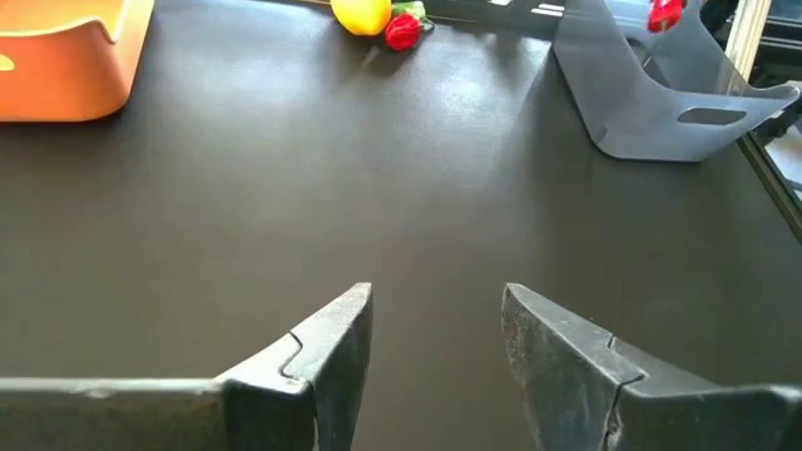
Q: How far sideways must you move the gripper to be aligned with the yellow lemon, in m?
A: left: 0.050 metres
Q: For the fingertips to meet the red pepper at column 402, row 31, what sideways, vertical and forward/back shift is required, in m?
A: left: 0.013 metres, up: 0.102 metres and forward: 0.333 metres
Q: By how much should the gripper move forward to bring its tips level with the yellow lemon, in m?
A: approximately 0.329 metres
Q: How far is the yellow lemon from the tool's pointing line, up or down, in the wrist camera image, in m?
A: up: 0.108 metres
